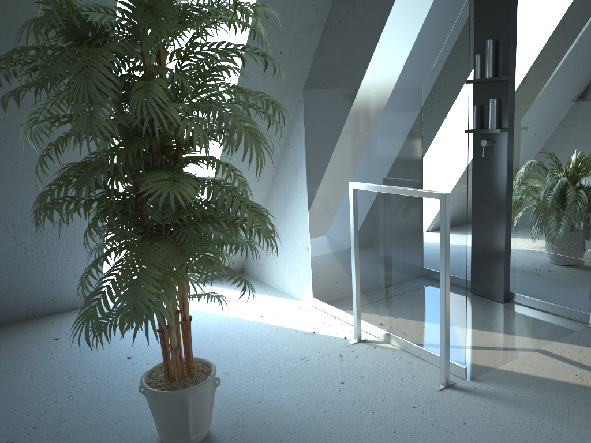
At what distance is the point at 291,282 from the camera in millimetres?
3514

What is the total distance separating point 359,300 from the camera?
8.89 feet

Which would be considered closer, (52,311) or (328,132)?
(328,132)

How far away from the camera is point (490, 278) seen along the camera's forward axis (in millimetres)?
3255

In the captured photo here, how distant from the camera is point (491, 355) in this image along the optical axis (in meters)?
2.52

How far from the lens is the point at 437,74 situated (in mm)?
2185

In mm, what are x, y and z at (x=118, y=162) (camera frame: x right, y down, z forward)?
(-549, -183, 1583)

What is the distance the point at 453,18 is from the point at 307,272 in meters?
1.79

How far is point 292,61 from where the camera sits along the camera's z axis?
9.44 feet

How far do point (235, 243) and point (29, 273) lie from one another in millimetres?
1966

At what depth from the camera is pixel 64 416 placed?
2.18 meters

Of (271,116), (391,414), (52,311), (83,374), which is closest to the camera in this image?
(271,116)

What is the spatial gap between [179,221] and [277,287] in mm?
2138

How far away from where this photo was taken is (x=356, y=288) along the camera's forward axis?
2685 mm

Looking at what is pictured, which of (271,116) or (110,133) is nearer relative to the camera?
(110,133)

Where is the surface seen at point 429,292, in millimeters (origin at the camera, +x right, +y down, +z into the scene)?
(630, 336, 2415)

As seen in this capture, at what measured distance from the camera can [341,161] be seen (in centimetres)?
284

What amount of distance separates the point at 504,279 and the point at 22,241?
2.86 m

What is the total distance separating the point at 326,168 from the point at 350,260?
1.80 feet

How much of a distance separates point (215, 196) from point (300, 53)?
159 centimetres

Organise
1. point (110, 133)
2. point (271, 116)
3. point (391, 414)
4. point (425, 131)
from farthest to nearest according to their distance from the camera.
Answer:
point (425, 131), point (391, 414), point (271, 116), point (110, 133)

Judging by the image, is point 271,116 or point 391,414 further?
point 391,414

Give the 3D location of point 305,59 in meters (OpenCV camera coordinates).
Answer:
(0.05, -0.92, 2.91)
